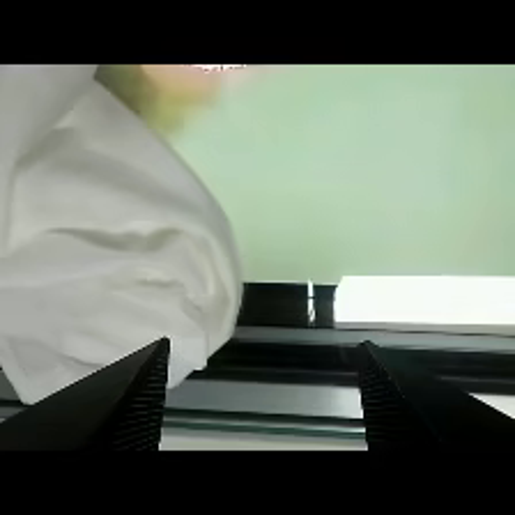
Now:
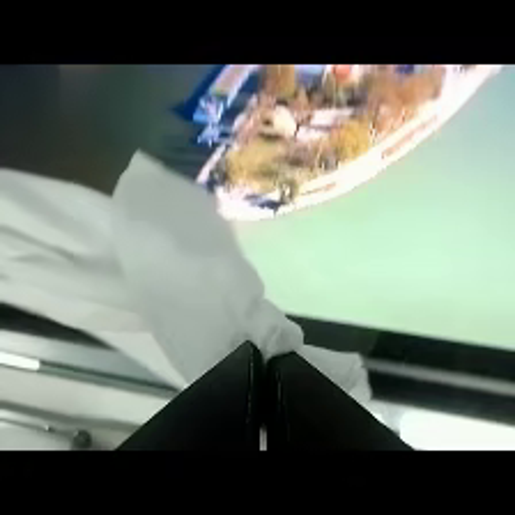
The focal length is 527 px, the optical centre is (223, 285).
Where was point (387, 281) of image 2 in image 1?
[298, 192]
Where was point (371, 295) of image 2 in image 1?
[278, 215]
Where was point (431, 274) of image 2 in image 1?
[359, 175]
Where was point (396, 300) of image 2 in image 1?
[313, 217]
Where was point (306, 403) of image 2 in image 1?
on the gripper
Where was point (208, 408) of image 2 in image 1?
on the gripper
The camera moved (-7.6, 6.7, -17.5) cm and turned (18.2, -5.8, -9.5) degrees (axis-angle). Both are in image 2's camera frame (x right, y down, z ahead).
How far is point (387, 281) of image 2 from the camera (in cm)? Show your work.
Same point in image 1: (298, 192)
Lens distortion: small
Without the rotation = (298, 192) rotated by (-18.2, 5.8, 9.5) degrees = (354, 379)
Disparity in y = 379 - 281 = 98 px
Pixels from centre = 379 - 285 = 94 px
Depth = (focal length · move down - pixels from centre · move ahead) / disparity = (527 · 6.7 - 94 · (-17.5)) / 98 = (3530.9 - (-1645)) / 98 = 5175.9 / 98 = 52.8 cm
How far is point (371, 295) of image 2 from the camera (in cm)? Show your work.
Same point in image 1: (278, 215)
Lens distortion: small
Without the rotation = (278, 215) rotated by (-18.2, 5.8, 9.5) degrees = (331, 399)
Disparity in y = 399 - 295 = 104 px
Pixels from centre = 399 - 285 = 114 px
Depth = (focal length · move down - pixels from centre · move ahead) / disparity = (527 · 6.7 - 114 · (-17.5)) / 104 = (3530.9 - (-1995)) / 104 = 5525.9 / 104 = 53.1 cm
